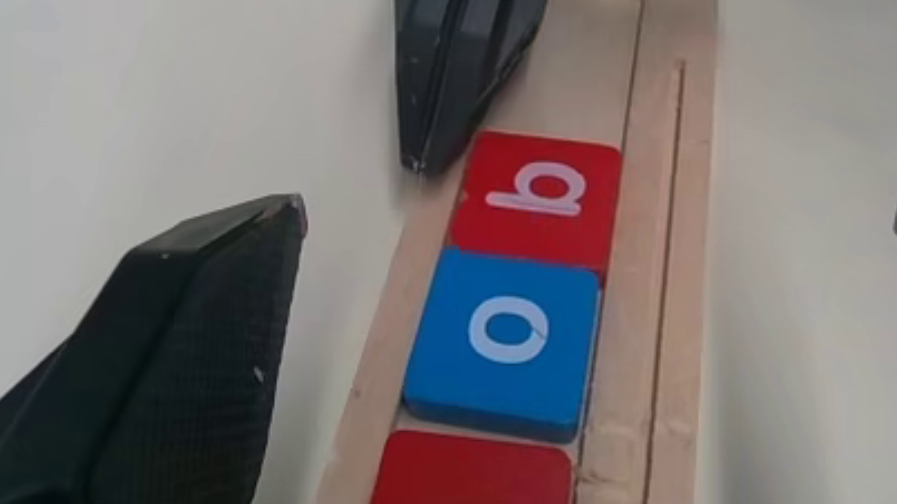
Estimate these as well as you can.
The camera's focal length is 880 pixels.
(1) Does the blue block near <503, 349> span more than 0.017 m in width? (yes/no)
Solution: yes
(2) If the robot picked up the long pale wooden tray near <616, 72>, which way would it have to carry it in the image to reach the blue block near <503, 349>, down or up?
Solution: down
